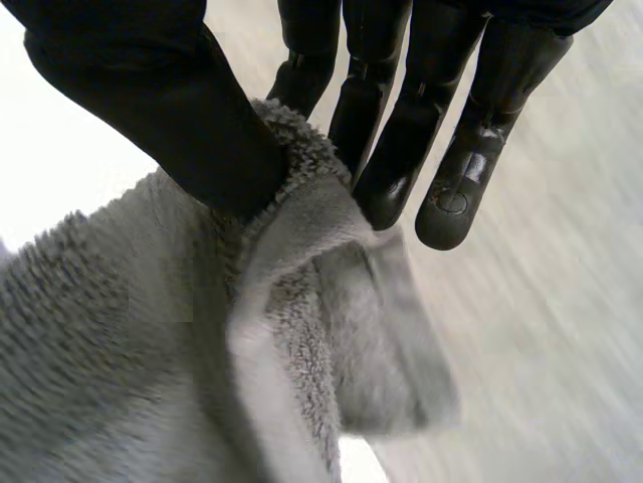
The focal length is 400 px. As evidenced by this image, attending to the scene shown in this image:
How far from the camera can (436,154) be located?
21.20 inches

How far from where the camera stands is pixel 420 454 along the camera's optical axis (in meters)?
0.562

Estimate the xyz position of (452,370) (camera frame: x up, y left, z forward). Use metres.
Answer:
(-0.182, -0.185, 0.543)

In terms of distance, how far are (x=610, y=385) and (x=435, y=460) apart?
0.246 m

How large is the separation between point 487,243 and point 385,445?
12.88 inches

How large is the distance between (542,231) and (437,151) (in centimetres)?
16.9

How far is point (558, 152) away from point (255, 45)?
0.458 meters

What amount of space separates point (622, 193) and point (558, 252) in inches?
3.91

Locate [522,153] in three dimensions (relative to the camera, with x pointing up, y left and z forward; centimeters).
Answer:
(10.9, -26.4, 50.7)

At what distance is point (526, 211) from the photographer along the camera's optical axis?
50.8 cm

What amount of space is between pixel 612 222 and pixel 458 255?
184mm

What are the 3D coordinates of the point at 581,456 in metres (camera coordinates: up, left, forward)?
(-0.278, -0.336, 0.501)

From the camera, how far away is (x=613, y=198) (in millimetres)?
479

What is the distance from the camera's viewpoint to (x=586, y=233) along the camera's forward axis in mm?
489

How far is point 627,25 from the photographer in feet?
1.536

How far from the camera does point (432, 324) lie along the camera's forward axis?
21.69 inches

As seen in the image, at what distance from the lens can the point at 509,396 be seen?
523mm

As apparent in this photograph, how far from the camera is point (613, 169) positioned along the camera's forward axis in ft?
1.568
